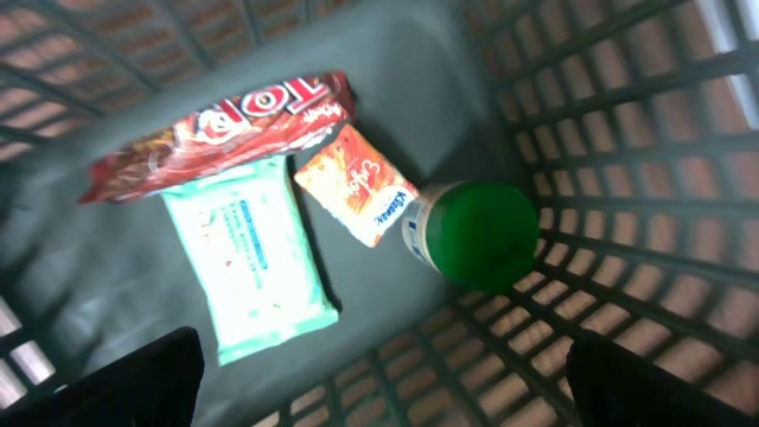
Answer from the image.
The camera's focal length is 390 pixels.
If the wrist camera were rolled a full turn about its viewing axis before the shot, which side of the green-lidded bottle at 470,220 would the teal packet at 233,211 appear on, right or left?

left

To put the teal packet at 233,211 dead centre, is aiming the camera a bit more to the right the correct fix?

no

